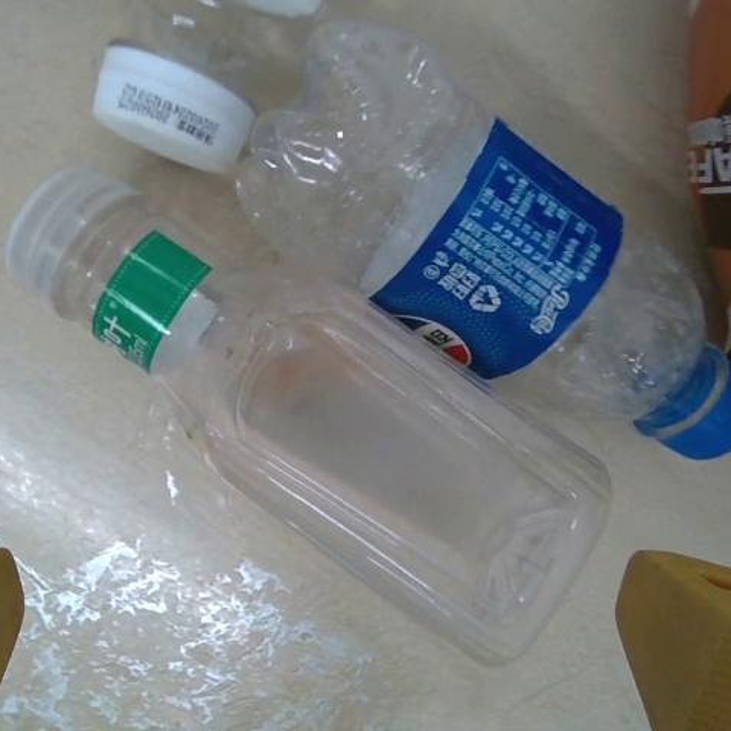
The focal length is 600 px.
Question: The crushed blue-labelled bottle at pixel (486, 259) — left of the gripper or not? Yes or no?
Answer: No.

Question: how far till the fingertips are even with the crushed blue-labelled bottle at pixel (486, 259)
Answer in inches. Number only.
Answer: 2.6

